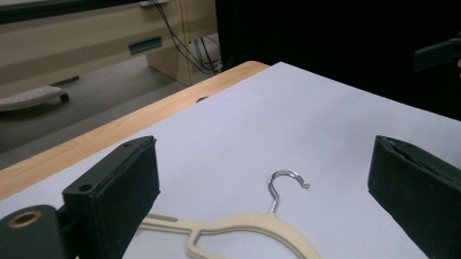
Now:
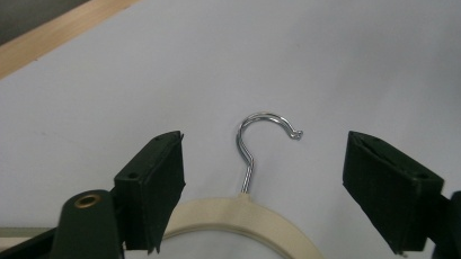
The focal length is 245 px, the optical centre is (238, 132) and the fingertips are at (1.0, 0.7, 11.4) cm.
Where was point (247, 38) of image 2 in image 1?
[279, 125]
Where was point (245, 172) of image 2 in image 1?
[272, 203]
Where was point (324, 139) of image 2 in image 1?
[324, 189]
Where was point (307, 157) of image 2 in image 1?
[312, 199]
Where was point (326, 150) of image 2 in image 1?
[325, 196]
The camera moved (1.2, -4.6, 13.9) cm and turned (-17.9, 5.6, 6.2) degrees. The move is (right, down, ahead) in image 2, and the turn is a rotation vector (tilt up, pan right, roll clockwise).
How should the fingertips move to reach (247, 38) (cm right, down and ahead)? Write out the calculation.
Match in image 1: (279, 125)
Lens distortion: small
With the camera's turn undone = (279, 125) rotated by (17.9, -5.6, -6.2) degrees = (251, 42)
Shift in x = 251 − 247 = 4 px, too small to triangulate
Estimated depth ≈ 28.5 cm
Right of the camera = (x − centre x) × depth ÷ focal length = (247 − 238) × 28.5 ÷ 245 = 1.0 cm
Down from the camera = (y − centre y) × depth ÷ focal length = (38 − 132) × 28.5 ÷ 245 = -10.9 cm
From the fingertips = (right, down, depth) − fingertips = (1.0, -10.9, 28.5) − (1.0, 0.7, 11.4) = (0.0, -11.6, 17.1) cm
Would closing now pinch that exact spot? no
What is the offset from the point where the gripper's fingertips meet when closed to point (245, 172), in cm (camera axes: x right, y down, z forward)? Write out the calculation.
Match in image 1: (272, 203)
Lens distortion: small
With the camera's turn undone = (272, 203) rotated by (17.9, -5.6, -6.2) degrees = (250, 122)
Shift in y = 122 − 172 = -50 px
Pixels from centre = 122 − 132 = -10 px
Depth = (focal length × move down − pixels from centre × move ahead) ÷ shift = (245 × (-4.6) − (-10) × 13.9) ÷ (-50) = (-1127 − (-139)) ÷ (-50) = -988 ÷ (-50) = 19.8 cm
Right of the camera = (x − centre x) × depth ÷ focal length = (245 − 238) × 19.8 ÷ 245 = 0.6 cm
Down from the camera = (y − centre y) × depth ÷ focal length = (172 − 132) × 19.8 ÷ 245 = 3.2 cm
From the fingertips = (right, down, depth) − fingertips = (0.6, 3.2, 19.8) − (1.0, 0.7, 11.4) = (-0.4, 2.5, 8.4) cm
Would closing now pinch that exact spot? no
